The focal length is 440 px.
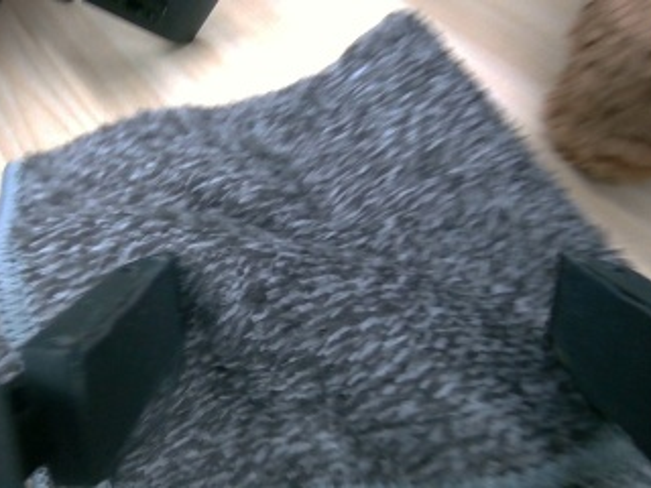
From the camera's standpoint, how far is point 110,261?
10.4cm

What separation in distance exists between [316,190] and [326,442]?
0.065 metres

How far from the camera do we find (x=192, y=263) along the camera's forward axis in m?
0.102

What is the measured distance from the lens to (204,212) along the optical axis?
0.379 feet

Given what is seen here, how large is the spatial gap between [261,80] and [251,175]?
5.1 cm

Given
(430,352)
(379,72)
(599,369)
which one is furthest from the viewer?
(379,72)

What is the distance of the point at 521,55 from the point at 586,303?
0.113 m

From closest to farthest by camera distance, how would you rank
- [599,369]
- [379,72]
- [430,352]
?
[599,369] → [430,352] → [379,72]

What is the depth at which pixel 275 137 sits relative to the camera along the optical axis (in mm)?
138

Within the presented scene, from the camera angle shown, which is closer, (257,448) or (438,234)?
(257,448)

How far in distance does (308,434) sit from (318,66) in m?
0.124

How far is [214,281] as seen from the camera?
0.099 meters

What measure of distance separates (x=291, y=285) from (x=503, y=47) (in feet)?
0.403

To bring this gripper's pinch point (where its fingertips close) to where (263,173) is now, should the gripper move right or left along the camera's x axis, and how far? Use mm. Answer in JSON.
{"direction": "left", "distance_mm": 27}

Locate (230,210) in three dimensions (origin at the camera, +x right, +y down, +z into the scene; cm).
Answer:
(-2.5, -0.9, 11.7)

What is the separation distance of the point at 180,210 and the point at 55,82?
9.4 cm

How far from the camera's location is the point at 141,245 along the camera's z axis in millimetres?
106

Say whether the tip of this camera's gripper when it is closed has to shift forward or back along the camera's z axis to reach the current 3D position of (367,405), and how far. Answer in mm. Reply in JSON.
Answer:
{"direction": "back", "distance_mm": 20}

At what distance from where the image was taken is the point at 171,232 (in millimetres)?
108

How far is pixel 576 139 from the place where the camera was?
0.413 feet

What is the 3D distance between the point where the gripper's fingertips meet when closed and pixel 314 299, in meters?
0.018

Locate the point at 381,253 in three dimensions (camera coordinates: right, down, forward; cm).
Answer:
(1.4, 0.2, 11.1)

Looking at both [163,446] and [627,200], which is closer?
[163,446]

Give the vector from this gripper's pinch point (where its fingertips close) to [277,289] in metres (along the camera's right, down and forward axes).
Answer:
(-0.020, 0.004, -0.012)

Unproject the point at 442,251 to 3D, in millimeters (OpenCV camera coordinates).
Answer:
(29, 2, 111)

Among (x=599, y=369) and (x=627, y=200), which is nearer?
(x=599, y=369)

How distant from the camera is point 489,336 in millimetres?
98
